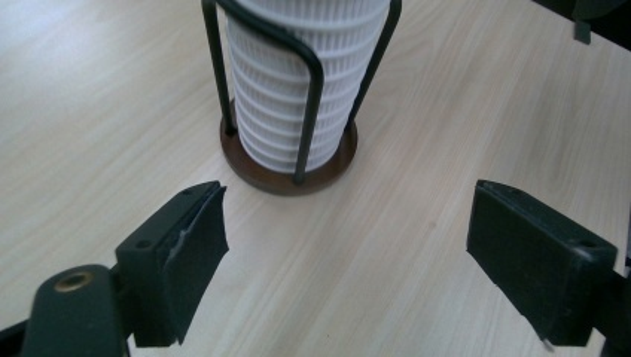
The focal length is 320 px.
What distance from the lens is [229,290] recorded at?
0.653 ft

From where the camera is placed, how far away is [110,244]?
0.655 ft

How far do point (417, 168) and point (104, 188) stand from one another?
0.233 metres

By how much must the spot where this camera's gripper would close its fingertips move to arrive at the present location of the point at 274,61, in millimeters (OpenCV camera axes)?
(-29, -61, 34)

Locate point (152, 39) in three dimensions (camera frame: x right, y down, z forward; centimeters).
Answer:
(-14.5, -12.4, 28.5)

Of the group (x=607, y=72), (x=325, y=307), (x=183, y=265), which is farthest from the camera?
(x=607, y=72)

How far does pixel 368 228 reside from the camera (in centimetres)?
23.5

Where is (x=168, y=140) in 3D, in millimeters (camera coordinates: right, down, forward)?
(-110, -28, 240)

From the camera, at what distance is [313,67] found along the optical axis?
0.136 meters

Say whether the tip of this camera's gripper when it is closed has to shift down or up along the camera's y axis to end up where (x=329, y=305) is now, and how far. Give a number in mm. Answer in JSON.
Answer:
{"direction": "down", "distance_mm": 74}

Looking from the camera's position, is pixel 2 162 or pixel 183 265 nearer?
pixel 183 265

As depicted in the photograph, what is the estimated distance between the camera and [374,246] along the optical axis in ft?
0.753

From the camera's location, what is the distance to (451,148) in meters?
0.288

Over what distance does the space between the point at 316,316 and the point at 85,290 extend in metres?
0.163

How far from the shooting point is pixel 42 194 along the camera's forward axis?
206 mm

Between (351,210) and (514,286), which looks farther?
(351,210)

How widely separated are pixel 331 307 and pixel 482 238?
139mm

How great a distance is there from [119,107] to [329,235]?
0.186 metres

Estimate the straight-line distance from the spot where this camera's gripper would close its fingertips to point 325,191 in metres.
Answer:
0.129

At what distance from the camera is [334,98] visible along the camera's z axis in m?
0.170

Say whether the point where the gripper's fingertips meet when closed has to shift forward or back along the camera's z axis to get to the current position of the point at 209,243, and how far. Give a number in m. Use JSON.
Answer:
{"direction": "back", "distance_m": 0.029}

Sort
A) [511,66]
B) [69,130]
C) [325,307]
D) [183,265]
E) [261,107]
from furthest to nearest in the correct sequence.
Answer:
[511,66] > [69,130] > [325,307] > [261,107] > [183,265]

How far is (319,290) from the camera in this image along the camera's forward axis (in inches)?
8.19

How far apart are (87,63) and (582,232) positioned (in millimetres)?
327

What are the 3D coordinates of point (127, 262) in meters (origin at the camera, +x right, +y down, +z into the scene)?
(-0.037, 0.016, 0.062)

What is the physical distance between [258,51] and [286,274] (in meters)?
0.136

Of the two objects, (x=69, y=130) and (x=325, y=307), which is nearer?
(x=325, y=307)
